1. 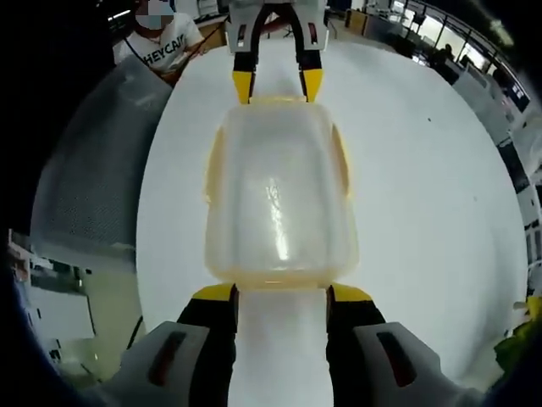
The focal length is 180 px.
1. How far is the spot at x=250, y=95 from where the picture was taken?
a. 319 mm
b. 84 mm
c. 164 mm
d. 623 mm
c
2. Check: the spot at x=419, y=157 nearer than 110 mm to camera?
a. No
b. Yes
a
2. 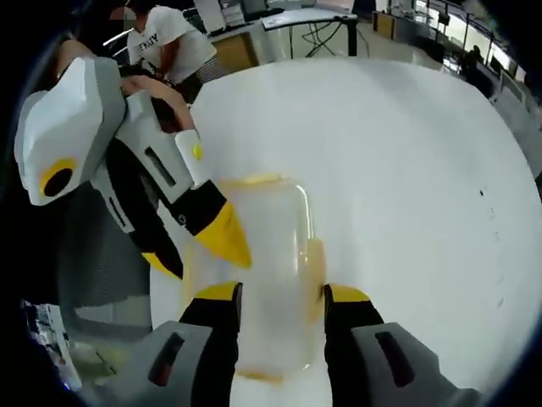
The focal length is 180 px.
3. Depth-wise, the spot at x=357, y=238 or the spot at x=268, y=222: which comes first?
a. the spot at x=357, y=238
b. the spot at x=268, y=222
a
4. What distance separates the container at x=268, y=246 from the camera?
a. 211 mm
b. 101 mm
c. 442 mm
a
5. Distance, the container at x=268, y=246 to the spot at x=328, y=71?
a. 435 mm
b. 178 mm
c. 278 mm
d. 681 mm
a
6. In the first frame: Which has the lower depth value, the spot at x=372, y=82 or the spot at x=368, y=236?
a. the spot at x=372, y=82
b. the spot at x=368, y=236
b
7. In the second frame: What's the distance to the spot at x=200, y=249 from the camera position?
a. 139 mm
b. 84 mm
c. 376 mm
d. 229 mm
d
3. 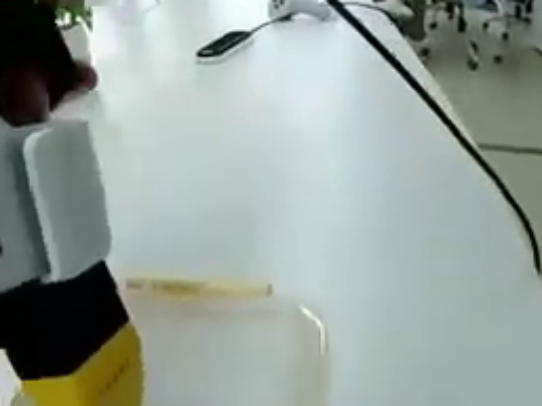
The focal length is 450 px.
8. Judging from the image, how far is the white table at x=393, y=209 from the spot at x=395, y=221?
14 mm
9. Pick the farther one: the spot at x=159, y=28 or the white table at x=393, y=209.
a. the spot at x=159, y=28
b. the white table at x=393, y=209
a
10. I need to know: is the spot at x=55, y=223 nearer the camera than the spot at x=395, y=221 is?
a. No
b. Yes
b
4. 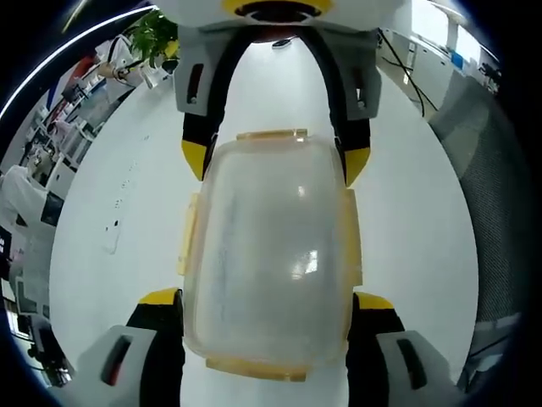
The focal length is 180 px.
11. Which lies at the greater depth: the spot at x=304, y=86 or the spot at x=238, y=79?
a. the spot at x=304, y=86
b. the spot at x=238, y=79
b
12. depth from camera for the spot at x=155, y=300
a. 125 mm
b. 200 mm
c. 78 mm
c
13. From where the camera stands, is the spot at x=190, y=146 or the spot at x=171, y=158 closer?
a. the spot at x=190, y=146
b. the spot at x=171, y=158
a
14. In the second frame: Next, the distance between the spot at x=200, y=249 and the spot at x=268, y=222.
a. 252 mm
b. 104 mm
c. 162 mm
b
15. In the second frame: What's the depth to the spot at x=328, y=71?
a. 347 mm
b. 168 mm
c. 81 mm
a
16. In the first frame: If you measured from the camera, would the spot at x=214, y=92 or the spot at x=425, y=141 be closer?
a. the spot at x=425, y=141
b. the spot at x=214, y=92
a
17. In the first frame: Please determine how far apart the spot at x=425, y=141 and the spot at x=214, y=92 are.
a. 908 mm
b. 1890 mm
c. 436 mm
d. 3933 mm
c
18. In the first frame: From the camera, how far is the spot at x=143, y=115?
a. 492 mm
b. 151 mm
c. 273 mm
c
